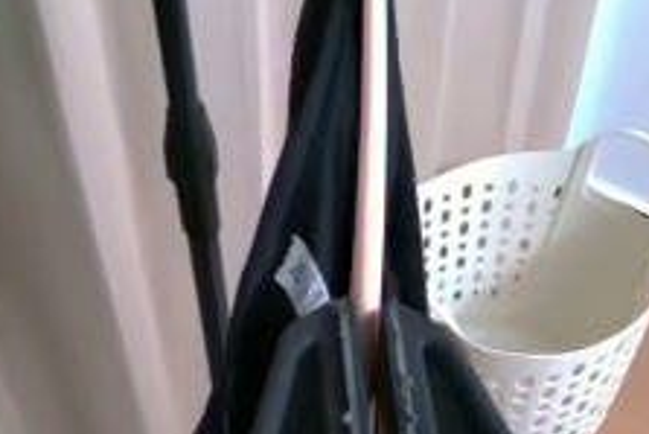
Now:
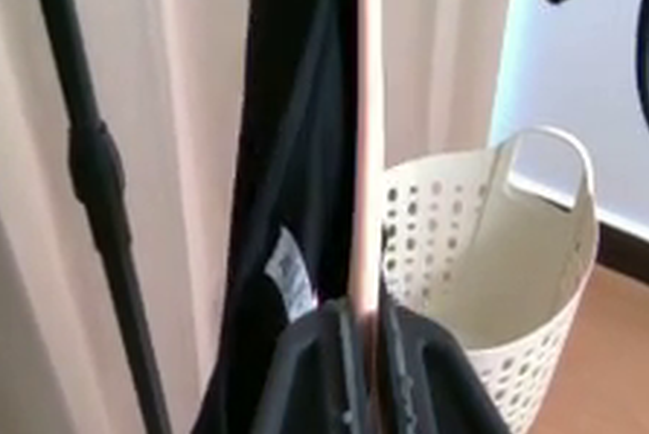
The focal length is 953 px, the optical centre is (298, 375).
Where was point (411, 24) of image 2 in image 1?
[499, 19]
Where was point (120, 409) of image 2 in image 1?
[185, 392]
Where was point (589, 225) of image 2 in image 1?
out of view
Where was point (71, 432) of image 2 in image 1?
[137, 413]
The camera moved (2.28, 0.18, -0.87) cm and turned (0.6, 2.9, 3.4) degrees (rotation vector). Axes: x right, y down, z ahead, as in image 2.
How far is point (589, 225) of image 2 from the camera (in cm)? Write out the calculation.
Match in image 1: out of view, so can't triangulate
Depth: about 126.5 cm
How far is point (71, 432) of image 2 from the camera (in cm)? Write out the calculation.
Match in image 1: (137, 413)
Lens distortion: small
Without the rotation = (137, 413) rotated by (-0.6, -2.9, -3.4) degrees = (90, 434)
Parallax in x = 90 - 71 = 19 px
Pixels from centre = 90 - 298 = -208 px
Depth = (focal length * move right - pixels from centre * move ahead) / parallax = (953 * 2.28 - (-208) * (-0.87)) / 19 = (2172.84 - 180.96) / 19 = 1991.88 / 19 = 104.8 cm
